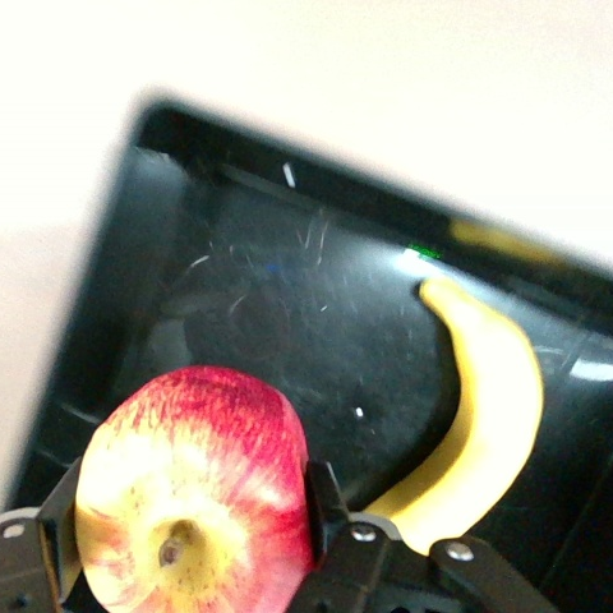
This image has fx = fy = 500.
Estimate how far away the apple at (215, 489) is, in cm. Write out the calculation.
True size ≈ 5.8 cm
Opposite edges: (77, 489), (304, 489)
Apparent size = 304 − 77 = 227 px
Distance = focal length × true size ÷ apparent size = 500 × 5.8 ÷ 227 = 12.8 cm
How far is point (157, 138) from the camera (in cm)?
22.3
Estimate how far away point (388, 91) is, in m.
0.281
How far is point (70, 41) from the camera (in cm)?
29.6
